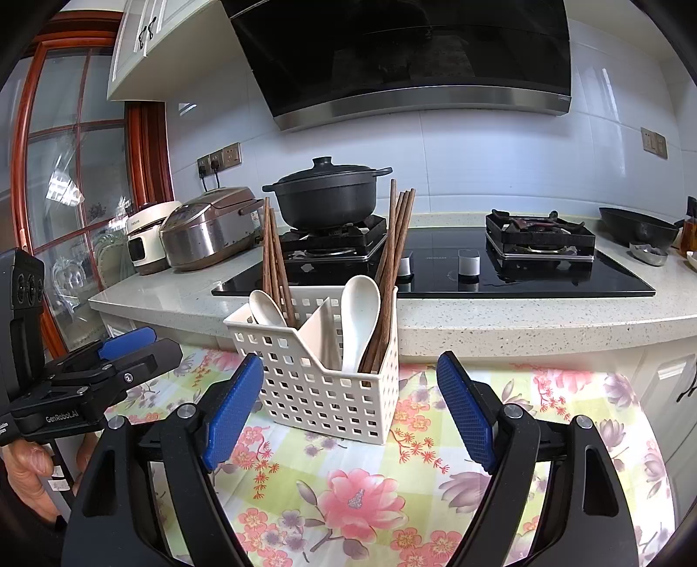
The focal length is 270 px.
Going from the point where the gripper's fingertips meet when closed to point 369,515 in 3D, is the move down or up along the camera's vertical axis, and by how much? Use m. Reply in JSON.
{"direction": "down", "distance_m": 0.160}

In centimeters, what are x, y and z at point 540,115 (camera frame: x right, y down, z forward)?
(58.9, -53.3, 54.1)

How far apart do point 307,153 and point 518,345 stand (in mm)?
850

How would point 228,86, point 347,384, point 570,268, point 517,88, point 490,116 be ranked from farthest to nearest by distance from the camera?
1. point 228,86
2. point 490,116
3. point 517,88
4. point 570,268
5. point 347,384

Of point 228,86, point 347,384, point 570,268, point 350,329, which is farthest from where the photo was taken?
point 228,86

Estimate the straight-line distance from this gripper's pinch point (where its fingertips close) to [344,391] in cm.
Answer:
10.5

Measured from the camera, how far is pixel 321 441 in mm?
261

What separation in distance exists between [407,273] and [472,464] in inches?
10.50

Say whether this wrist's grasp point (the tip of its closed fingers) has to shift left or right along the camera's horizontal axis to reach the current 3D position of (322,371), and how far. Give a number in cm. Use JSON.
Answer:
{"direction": "left", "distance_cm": 2.4}

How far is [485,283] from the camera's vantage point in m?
0.34

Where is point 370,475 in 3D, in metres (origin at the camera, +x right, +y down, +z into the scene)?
(0.020, 0.180, 0.213)

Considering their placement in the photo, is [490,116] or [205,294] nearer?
[205,294]

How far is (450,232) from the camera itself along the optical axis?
645 mm

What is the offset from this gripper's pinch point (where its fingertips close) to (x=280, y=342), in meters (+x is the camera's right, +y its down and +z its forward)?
(-0.061, 0.010, 0.091)

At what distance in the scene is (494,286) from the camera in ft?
1.09

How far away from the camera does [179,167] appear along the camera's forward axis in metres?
1.01

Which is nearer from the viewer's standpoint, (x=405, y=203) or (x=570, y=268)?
(x=405, y=203)

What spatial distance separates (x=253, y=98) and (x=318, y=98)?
36.6 centimetres

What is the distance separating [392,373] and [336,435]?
0.305 feet

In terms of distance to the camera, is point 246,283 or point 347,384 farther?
point 246,283

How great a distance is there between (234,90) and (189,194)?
1.736 feet

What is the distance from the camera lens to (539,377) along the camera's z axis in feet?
0.86

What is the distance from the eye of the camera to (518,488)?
1.68 inches

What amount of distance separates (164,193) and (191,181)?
0.18 metres

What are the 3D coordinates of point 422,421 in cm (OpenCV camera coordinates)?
(8.1, 14.9, 26.7)

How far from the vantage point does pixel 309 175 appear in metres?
0.49

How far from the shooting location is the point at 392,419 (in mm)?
273
